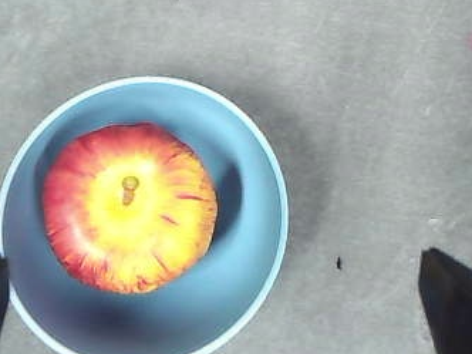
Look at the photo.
Please state the horizontal and vertical adjustment that aligns the gripper's axis with the matte blue bowl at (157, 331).
Answer:
Left 1.0 inches, then down 4.2 inches.
How far past the fingertips, in the pointing direction, is the matte blue bowl?
Answer:
4.4 inches.
How far the fingers are from the apple?
Answer:
5.4 inches.
